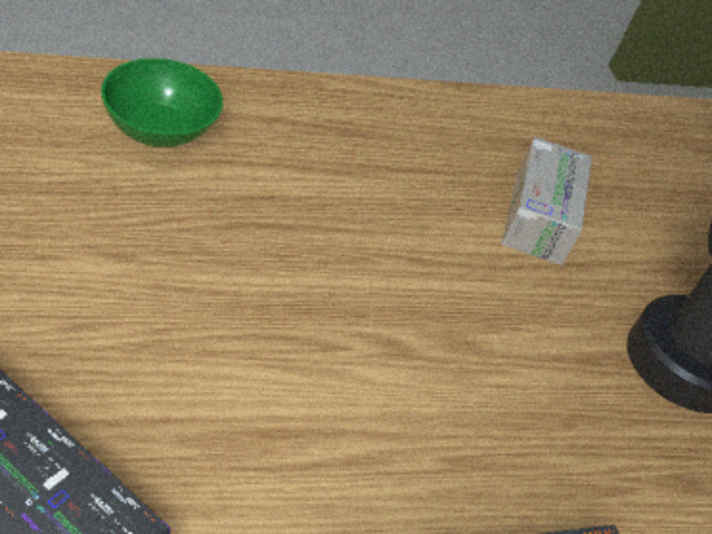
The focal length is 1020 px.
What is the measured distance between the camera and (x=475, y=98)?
3.438 ft

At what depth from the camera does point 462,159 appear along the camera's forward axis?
0.97 meters

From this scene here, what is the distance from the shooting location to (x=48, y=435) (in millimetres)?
616

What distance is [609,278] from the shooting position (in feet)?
2.98

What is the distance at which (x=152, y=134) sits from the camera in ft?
2.76

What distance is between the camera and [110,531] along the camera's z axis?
584mm
